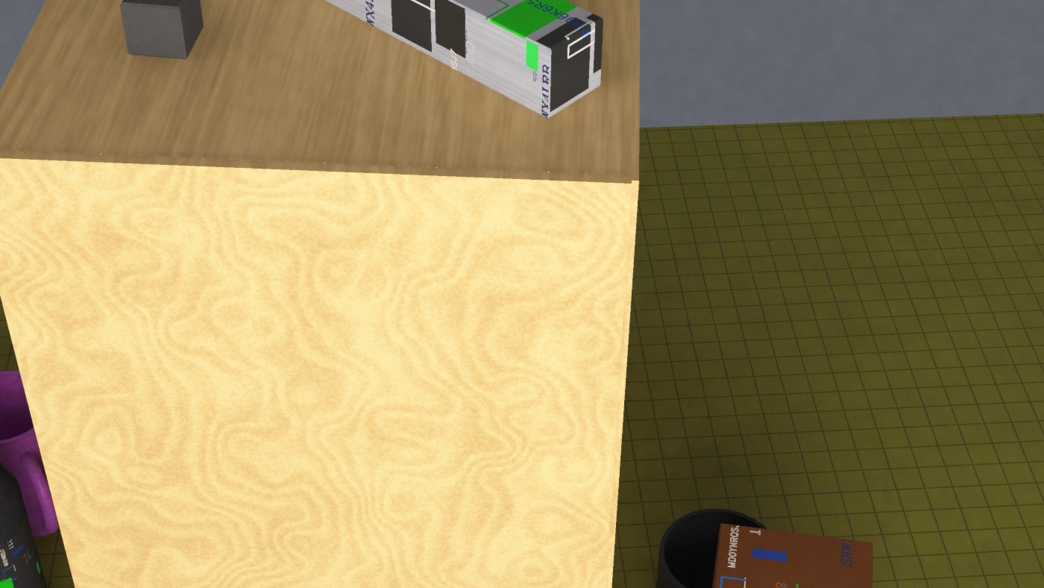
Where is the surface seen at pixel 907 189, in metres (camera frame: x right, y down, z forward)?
(0.372, -0.101, 1.638)

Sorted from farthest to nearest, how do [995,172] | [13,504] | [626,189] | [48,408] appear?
[995,172] > [13,504] > [48,408] > [626,189]

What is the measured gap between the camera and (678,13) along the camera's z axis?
3051mm

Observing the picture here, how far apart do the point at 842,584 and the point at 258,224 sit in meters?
0.449

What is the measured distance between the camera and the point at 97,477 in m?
0.948

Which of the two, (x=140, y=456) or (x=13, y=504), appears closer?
(x=140, y=456)

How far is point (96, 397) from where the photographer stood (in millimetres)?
906

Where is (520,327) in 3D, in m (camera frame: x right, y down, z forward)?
(-0.001, 0.017, 0.856)

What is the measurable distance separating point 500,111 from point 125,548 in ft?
1.172

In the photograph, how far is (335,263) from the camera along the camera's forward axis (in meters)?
0.835

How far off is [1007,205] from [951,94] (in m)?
1.297

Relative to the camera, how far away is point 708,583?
1.255 m

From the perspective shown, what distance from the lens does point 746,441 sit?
138.0 centimetres

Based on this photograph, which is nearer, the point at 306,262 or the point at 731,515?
the point at 306,262

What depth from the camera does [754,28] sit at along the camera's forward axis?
9.891 feet

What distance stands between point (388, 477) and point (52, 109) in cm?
26.8

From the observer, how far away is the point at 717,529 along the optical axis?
1.216 m

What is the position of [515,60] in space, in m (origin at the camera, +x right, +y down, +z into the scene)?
(-0.003, -0.114, 0.827)

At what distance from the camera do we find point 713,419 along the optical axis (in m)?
1.399

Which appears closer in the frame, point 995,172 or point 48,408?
point 48,408

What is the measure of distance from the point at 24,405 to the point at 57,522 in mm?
106

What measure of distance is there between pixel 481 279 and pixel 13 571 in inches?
19.80

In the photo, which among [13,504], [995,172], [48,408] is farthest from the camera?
[995,172]
